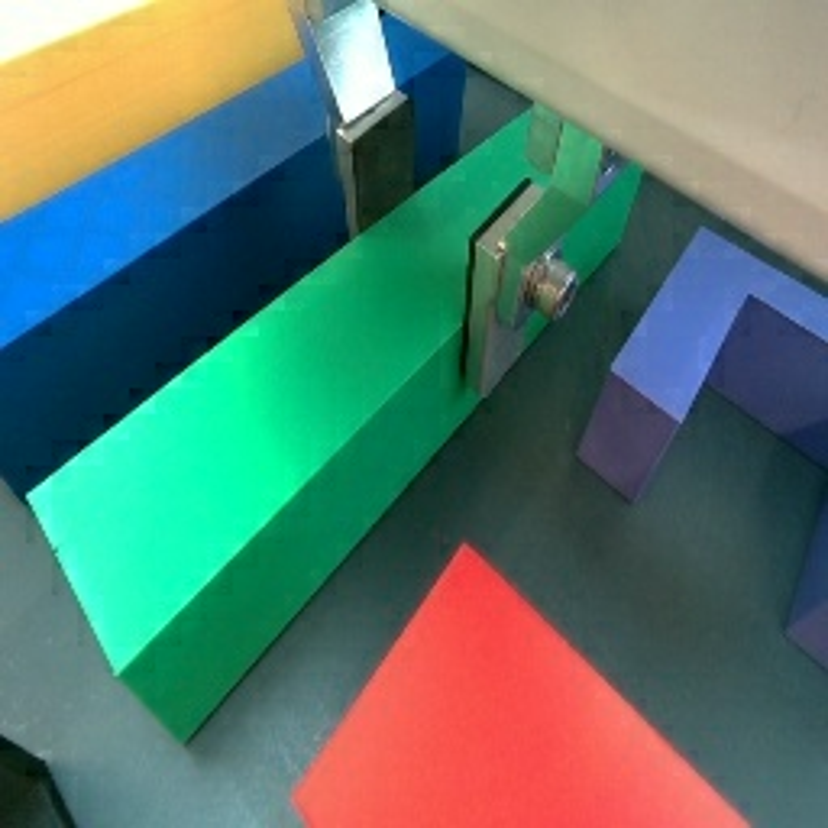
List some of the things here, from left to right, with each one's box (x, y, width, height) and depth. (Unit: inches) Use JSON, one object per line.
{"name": "yellow block", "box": [0, 0, 301, 220], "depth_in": 6.6}
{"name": "blue rectangular block", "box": [0, 16, 466, 479], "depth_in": 5.2}
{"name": "red block", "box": [294, 547, 453, 281], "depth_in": 2.2}
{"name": "purple arch block", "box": [579, 230, 249, 436], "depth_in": 5.7}

